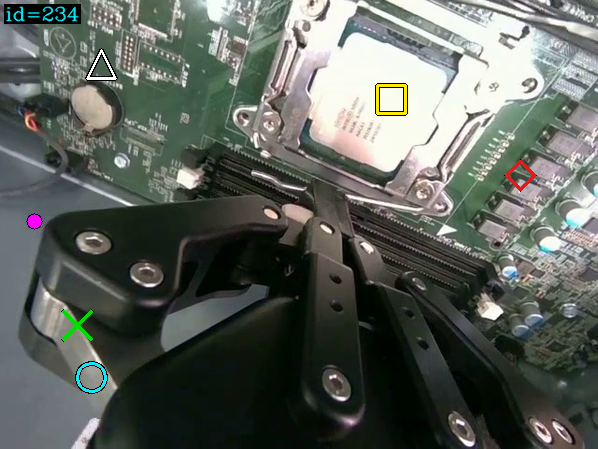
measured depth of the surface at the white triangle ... 16.2 cm
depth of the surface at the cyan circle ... 6.5 cm
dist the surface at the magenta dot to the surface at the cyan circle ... 13.0 cm
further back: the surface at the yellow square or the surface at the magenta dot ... the surface at the magenta dot
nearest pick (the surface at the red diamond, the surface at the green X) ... the surface at the green X
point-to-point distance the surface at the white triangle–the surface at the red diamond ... 18.3 cm
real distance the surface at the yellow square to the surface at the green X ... 12.2 cm
